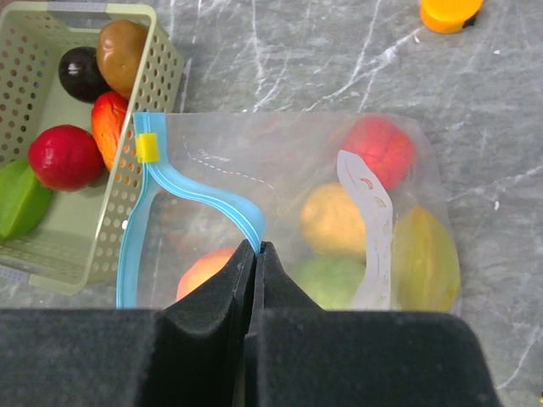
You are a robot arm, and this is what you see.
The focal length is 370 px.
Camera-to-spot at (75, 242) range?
About 44.0 cm
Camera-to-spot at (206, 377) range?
About 5.2 cm
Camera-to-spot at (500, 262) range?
About 33.0 cm
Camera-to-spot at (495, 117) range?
About 35.0 cm
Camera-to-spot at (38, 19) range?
About 42.2 cm
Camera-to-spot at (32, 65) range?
About 45.8 cm
